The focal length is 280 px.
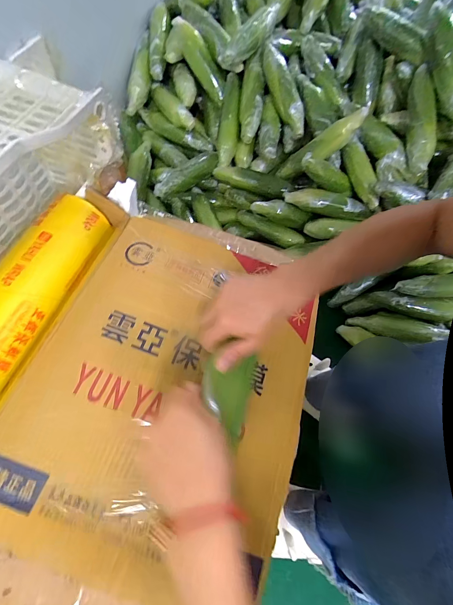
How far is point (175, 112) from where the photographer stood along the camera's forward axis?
769 mm

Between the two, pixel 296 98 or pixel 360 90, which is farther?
pixel 360 90

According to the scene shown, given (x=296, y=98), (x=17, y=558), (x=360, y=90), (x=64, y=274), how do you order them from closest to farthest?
1. (x=17, y=558)
2. (x=64, y=274)
3. (x=296, y=98)
4. (x=360, y=90)

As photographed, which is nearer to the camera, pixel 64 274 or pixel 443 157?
pixel 64 274

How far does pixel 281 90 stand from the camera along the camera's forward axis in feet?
2.314

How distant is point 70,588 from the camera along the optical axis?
9.80 inches

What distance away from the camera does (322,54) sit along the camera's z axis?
716 mm

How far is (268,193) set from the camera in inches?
29.47

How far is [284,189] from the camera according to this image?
731 millimetres

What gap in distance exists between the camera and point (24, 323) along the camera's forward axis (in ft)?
1.187

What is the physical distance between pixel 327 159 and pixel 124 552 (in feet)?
2.659

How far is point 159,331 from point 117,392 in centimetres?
9.0

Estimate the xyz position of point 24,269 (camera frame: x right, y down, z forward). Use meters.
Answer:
(-0.277, -0.044, 0.375)

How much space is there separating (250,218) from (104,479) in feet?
2.141

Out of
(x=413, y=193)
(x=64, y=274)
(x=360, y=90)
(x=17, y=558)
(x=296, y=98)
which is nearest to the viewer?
(x=17, y=558)

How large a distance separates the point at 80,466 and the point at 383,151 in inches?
33.54

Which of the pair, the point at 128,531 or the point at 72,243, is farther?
the point at 72,243

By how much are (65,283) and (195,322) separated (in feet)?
0.695

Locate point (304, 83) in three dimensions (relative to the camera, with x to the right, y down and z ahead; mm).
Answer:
(195, -553, 717)

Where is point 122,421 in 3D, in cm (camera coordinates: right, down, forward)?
(-12.1, 13.8, 31.5)

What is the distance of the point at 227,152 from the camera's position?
2.377 feet

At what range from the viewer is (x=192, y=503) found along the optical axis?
0.624ft

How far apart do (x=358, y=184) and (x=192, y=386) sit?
699 millimetres
